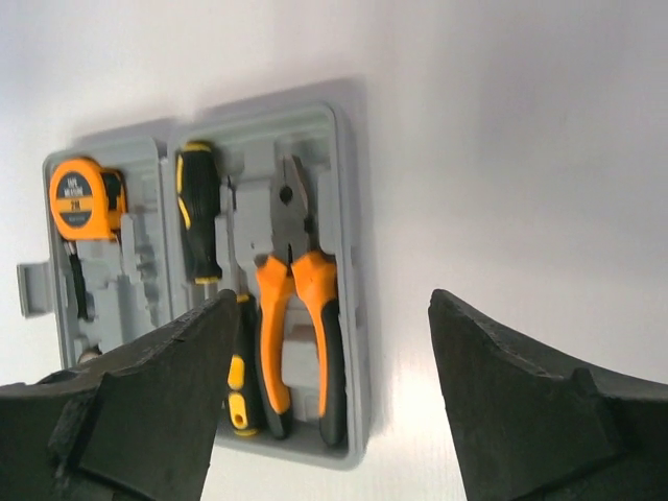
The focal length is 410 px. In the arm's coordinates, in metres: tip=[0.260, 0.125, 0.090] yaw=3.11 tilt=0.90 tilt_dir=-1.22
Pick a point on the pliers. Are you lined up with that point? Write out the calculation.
Pliers: pixel (297, 268)
Spot straight below the gripper: (395, 269)
Gap right in the image ≈ -0.047 m
Gap up in the image ≈ 0.002 m
Image right, in the arm's axes = (cos(yaw), sin(yaw)) = (cos(3.11), sin(3.11)) = (-1.000, 0.032)
Image up, in the arm's axes = (-sin(yaw), cos(yaw)) = (-0.032, -1.000)
Move = gap right × image right + gap up × image up = -0.047 × (-1.000, 0.032) + 0.002 × (-0.032, -1.000) = (0.047, -0.004) m
New position = tip + move = (0.260, 0.125) + (0.047, -0.004) = (0.307, 0.121) m
Distance to move = √(0.047² + (-0.004)²) = 0.047 m
Lined up (within 0.02 m)? 0.047 ≥ 0.02, so no
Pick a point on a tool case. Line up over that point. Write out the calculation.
Tool case: pixel (140, 287)
Spot straight below the gripper: (395, 269)
Gap right in the image ≈ -0.179 m
Gap up in the image ≈ -0.021 m
Image right, in the arm's axes = (cos(yaw), sin(yaw)) = (cos(3.11), sin(3.11)) = (-1.000, 0.032)
Image up, in the arm's axes = (-sin(yaw), cos(yaw)) = (-0.032, -1.000)
Move = gap right × image right + gap up × image up = -0.179 × (-1.000, 0.032) + (-0.021) × (-0.032, -1.000) = (0.180, 0.015) m
New position = tip + move = (0.260, 0.125) + (0.180, 0.015) = (0.440, 0.140) m
Distance to move = √(0.180² + 0.015²) = 0.181 m
Already lined up (within 0.02 m)? 0.181 ≥ 0.02, so no
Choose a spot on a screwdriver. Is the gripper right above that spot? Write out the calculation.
Screwdriver: pixel (198, 182)
Spot straight below the gripper: (395, 269)
Gap right in the image ≈ -0.115 m
Gap up in the image ≈ 0.049 m
Image right, in the arm's axes = (cos(yaw), sin(yaw)) = (cos(3.11), sin(3.11)) = (-1.000, 0.032)
Image up, in the arm's axes = (-sin(yaw), cos(yaw)) = (-0.032, -1.000)
Move = gap right × image right + gap up × image up = -0.115 × (-1.000, 0.032) + 0.049 × (-0.032, -1.000) = (0.113, -0.053) m
New position = tip + move = (0.260, 0.125) + (0.113, -0.053) = (0.373, 0.072) m
Distance to move = √(0.113² + (-0.053)²) = 0.125 m
Lined up (within 0.02 m)? 0.125 ≥ 0.02, so no
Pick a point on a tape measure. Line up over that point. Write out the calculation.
Tape measure: pixel (87, 192)
Spot straight below the gripper: (395, 269)
Gap right in the image ≈ -0.216 m
Gap up in the image ≈ 0.046 m
Image right, in the arm's axes = (cos(yaw), sin(yaw)) = (cos(3.11), sin(3.11)) = (-1.000, 0.032)
Image up, in the arm's axes = (-sin(yaw), cos(yaw)) = (-0.032, -1.000)
Move = gap right × image right + gap up × image up = -0.216 × (-1.000, 0.032) + 0.046 × (-0.032, -1.000) = (0.215, -0.053) m
New position = tip + move = (0.260, 0.125) + (0.215, -0.053) = (0.475, 0.072) m
Distance to move = √(0.215² + (-0.053)²) = 0.221 m
Already lined up (within 0.02 m)? 0.221 ≥ 0.02, so no
